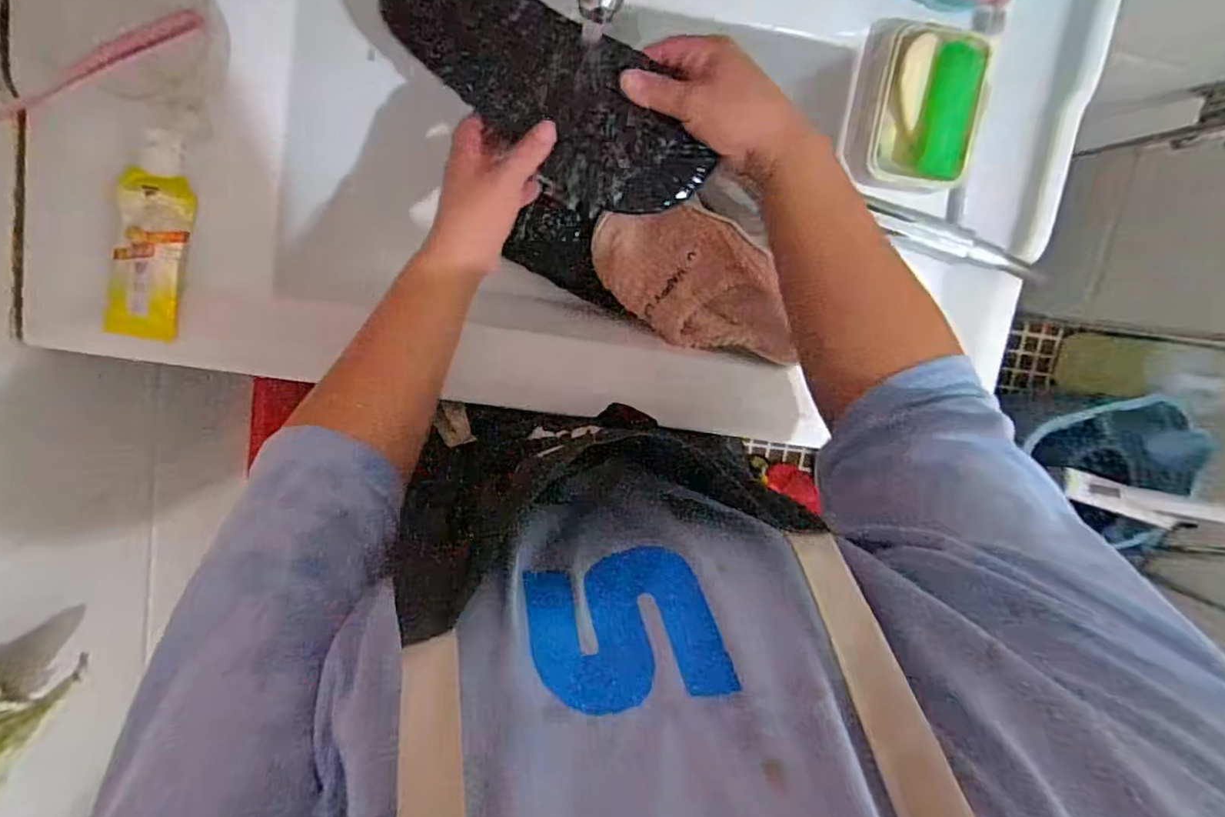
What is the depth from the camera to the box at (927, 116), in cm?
48.7
